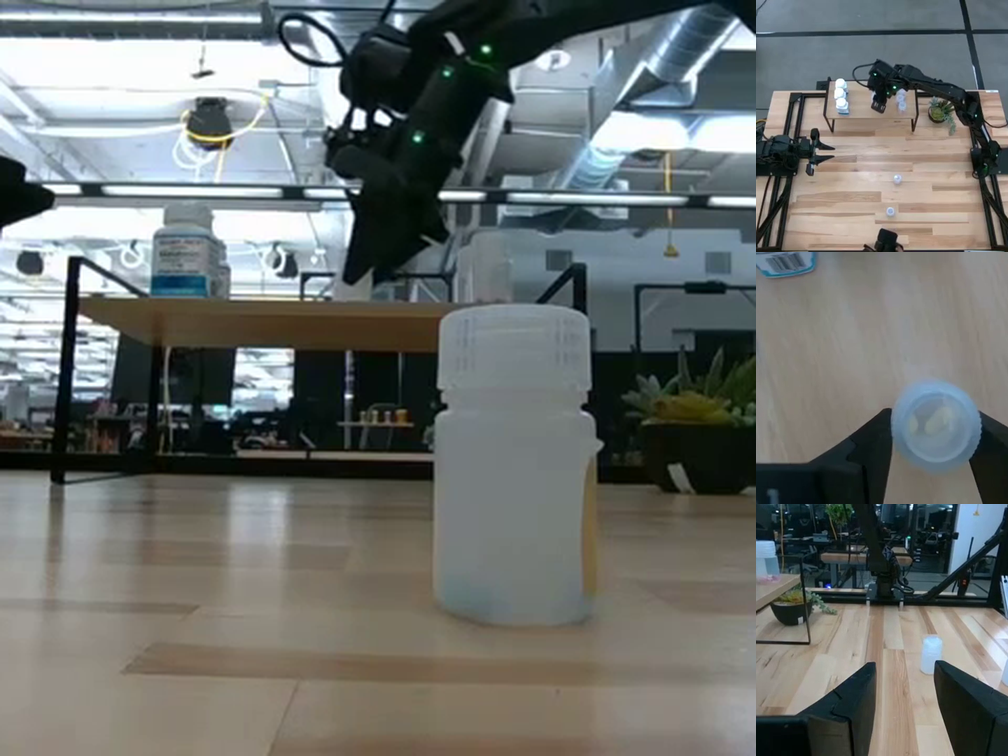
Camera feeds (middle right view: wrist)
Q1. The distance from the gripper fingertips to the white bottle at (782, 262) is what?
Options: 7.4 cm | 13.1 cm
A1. 13.1 cm

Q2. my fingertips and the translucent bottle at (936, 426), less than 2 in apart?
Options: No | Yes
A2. Yes

